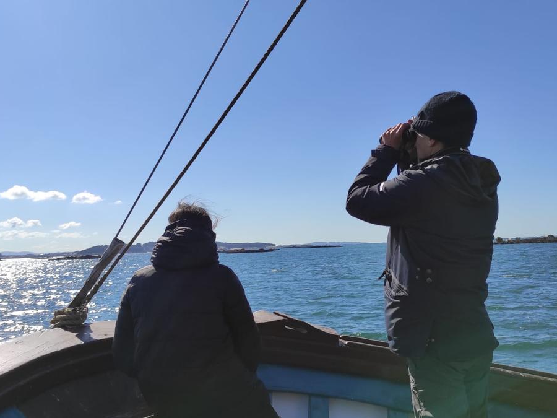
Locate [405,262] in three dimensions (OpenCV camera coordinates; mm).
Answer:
(505, 213, 1727)

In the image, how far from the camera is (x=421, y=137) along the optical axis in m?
1.89

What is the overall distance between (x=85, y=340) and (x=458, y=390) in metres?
2.34

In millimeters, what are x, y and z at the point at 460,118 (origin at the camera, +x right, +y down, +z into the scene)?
(763, -378, 1812)

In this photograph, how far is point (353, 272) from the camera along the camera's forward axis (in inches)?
1646

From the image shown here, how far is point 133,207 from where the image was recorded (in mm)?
3702

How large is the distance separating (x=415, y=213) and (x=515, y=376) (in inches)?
53.6

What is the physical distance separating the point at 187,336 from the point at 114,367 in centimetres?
146

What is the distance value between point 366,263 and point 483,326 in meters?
58.4

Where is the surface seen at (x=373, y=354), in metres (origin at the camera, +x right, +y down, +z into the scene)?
(0.63, 0.97, 2.87)

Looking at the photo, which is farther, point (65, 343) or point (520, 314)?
point (520, 314)

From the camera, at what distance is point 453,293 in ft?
5.49

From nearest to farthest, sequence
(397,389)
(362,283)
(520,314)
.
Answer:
(397,389)
(520,314)
(362,283)

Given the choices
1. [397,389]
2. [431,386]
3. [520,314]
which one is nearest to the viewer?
[431,386]

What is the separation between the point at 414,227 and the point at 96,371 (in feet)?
7.71

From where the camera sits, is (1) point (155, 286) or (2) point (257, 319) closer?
(1) point (155, 286)

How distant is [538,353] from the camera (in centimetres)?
1152

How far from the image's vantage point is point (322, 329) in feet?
10.8

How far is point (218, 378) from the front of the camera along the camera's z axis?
188cm

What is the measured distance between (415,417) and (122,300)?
1440 mm

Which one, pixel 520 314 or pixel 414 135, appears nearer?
pixel 414 135

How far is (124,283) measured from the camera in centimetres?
4792

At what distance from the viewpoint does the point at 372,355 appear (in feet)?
9.44
